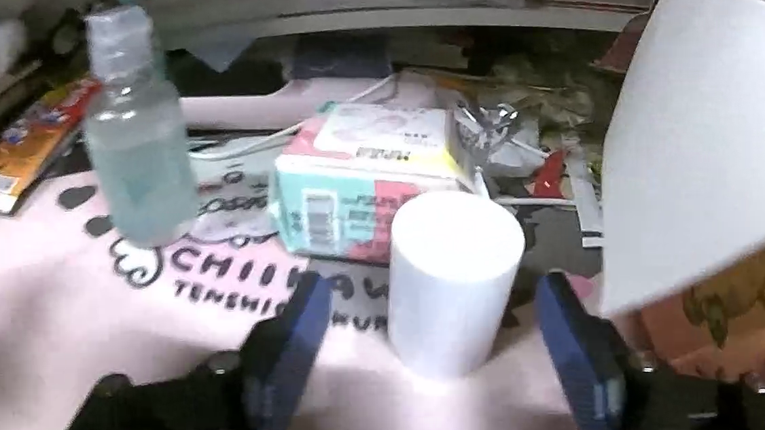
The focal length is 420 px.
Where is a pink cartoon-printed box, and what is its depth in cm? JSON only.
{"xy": [342, 181], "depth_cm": 15.2}
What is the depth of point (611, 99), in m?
0.31
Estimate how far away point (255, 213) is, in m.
0.20
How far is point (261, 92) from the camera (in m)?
0.25
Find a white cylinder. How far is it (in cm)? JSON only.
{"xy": [455, 245], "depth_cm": 11.7}
